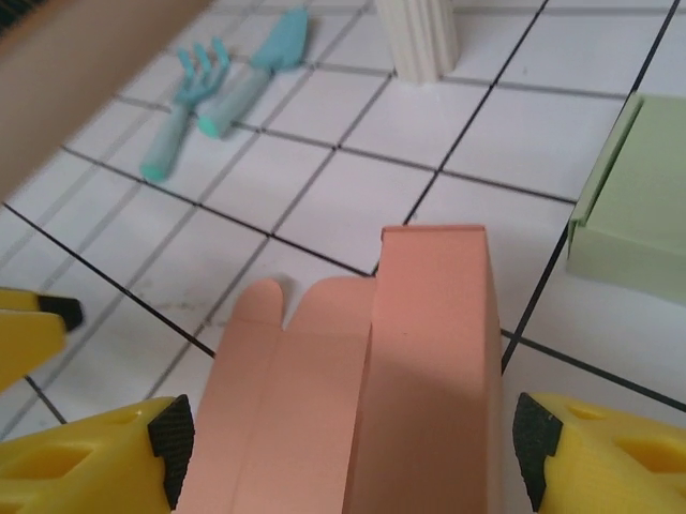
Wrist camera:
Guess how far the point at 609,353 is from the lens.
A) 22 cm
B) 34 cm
A
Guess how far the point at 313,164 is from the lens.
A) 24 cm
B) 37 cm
B
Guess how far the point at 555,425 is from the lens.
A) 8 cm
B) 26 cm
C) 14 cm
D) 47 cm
A
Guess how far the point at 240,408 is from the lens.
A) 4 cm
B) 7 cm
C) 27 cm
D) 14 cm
C
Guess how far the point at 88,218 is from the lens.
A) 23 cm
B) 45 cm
B
